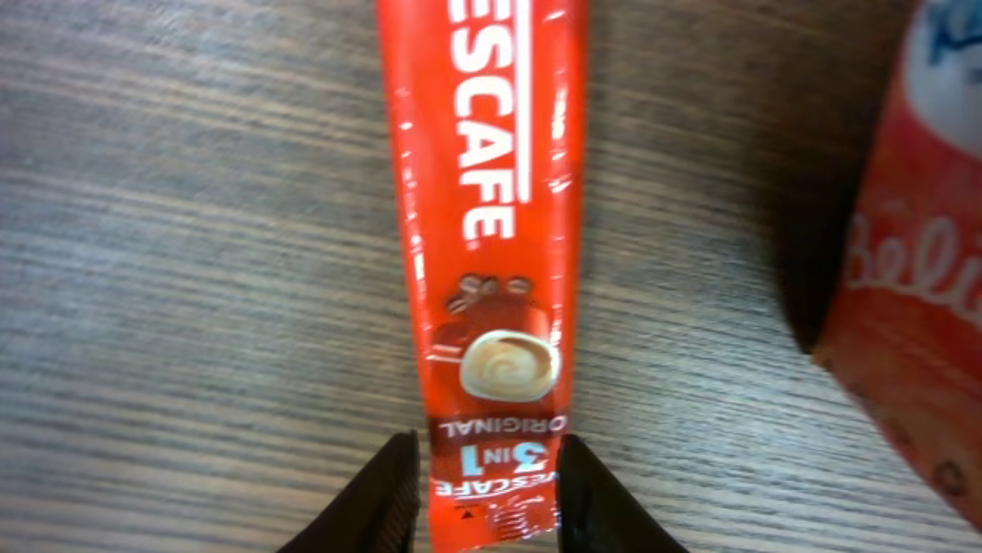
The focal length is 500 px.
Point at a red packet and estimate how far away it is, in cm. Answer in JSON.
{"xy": [482, 56], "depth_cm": 6.7}
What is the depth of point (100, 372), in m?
0.106
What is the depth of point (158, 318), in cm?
10.0
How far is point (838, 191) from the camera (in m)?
0.086
